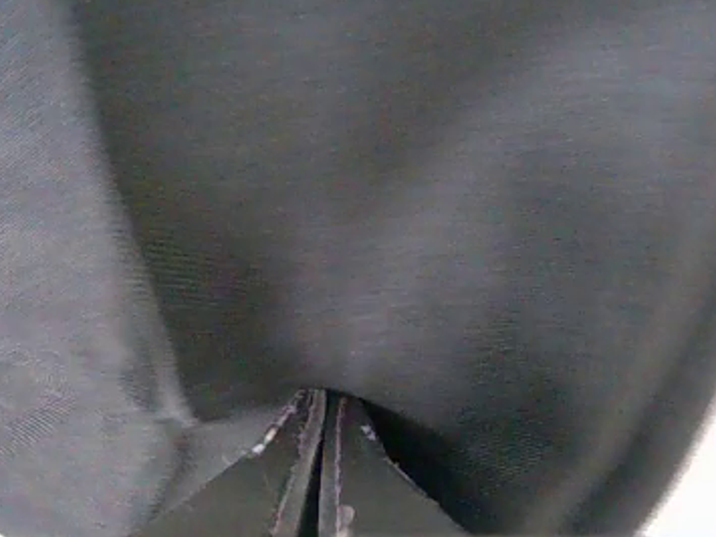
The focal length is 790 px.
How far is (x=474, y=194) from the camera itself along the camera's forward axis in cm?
12.2

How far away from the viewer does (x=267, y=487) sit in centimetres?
9.8

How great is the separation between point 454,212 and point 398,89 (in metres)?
0.02

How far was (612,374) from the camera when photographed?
127 millimetres

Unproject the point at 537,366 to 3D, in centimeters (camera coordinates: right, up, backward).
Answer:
(2.9, -1.6, -12.8)

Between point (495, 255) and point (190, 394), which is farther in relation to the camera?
point (190, 394)

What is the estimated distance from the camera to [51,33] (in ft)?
0.43

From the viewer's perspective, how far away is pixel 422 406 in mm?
133

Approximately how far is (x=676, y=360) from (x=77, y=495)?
135 millimetres

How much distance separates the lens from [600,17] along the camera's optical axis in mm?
111

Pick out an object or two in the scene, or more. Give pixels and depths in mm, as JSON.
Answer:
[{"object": "clothing", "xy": [420, 138], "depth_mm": 122}]

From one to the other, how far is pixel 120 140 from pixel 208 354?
0.04m

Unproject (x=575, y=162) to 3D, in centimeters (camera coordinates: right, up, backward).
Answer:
(3.2, 1.5, -11.7)

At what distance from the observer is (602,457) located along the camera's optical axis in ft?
0.45

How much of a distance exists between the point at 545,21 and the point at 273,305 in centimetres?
6.3

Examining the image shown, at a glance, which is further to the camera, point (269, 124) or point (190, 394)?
point (190, 394)

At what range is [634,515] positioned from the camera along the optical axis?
14.5 centimetres
